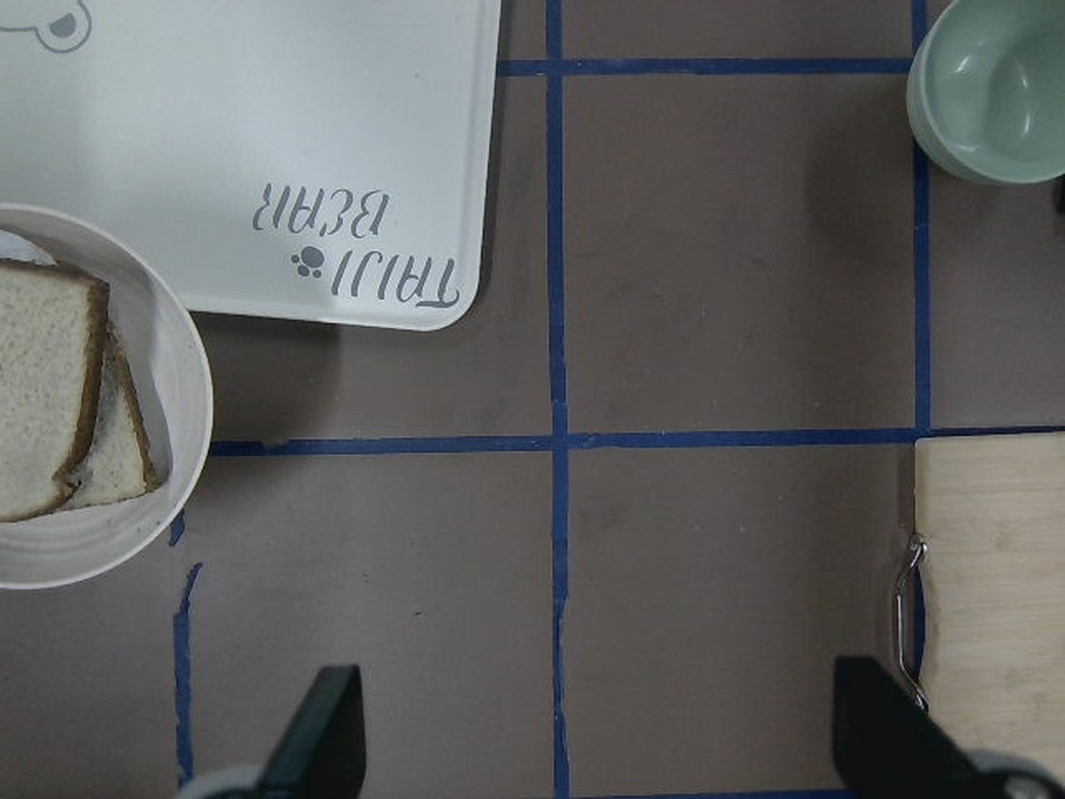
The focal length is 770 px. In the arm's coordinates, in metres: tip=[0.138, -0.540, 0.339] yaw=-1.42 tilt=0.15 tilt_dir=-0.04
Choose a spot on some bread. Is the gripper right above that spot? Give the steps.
Bread: pixel (54, 307)
Going straight down, the gripper lands at: (543, 506)
Gap right in the picture ≈ -0.253 m
Gap up in the picture ≈ 0.119 m
Picture right, in the arm's axes = (cos(yaw), sin(yaw)) = (cos(-1.42), sin(-1.42)) = (0.150, -0.989)
Picture up, in the arm's axes = (-sin(yaw), cos(yaw)) = (0.989, 0.150)
Move = gap right * picture right + gap up * picture up = -0.253 * (0.150, -0.989) + 0.119 * (0.989, 0.150) = (0.080, 0.268) m
Goal = tip + move = (0.138, -0.540) + (0.080, 0.268) = (0.218, -0.272) m
Length of the move = sqrt(0.080^2 + 0.268^2) = 0.280 m
Lined up (within 0.02 m)? 0.280 >= 0.02, so no
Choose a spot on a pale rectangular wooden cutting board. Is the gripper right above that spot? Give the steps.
Pale rectangular wooden cutting board: pixel (989, 490)
Going straight down, the gripper lands at: (543, 506)
Gap right in the picture ≈ 0.282 m
Gap up in the picture ≈ 0.005 m
Picture right, in the arm's axes = (cos(yaw), sin(yaw)) = (cos(-1.42), sin(-1.42)) = (0.150, -0.989)
Picture up, in the arm's axes = (-sin(yaw), cos(yaw)) = (0.989, 0.150)
Move = gap right * picture right + gap up * picture up = 0.282 * (0.150, -0.989) + 0.005 * (0.989, 0.150) = (0.047, -0.278) m
Goal = tip + move = (0.138, -0.540) + (0.047, -0.278) = (0.185, -0.818) m
Length of the move = sqrt(0.047^2 + (-0.278)^2) = 0.282 m
Lined up (within 0.02 m)? 0.282 >= 0.02, so no
